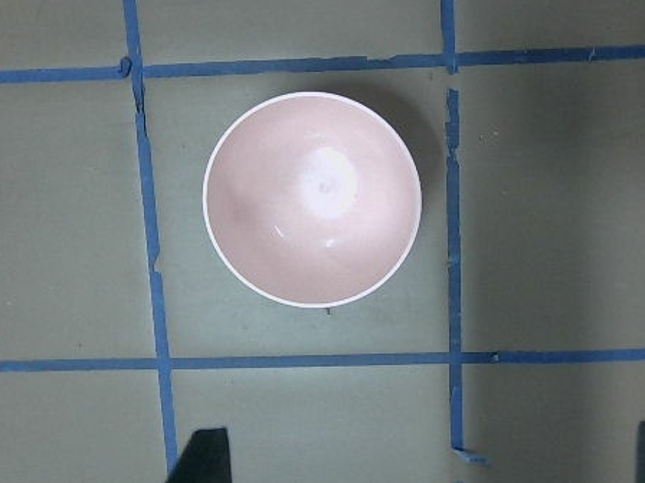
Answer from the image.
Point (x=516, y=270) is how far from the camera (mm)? 517 millimeters
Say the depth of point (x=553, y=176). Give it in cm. 49.7 centimeters
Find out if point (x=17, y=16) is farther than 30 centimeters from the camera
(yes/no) Yes
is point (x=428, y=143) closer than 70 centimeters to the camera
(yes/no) Yes
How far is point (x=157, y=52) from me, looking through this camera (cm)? 51.1 centimeters
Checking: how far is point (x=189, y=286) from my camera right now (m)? 0.551 meters
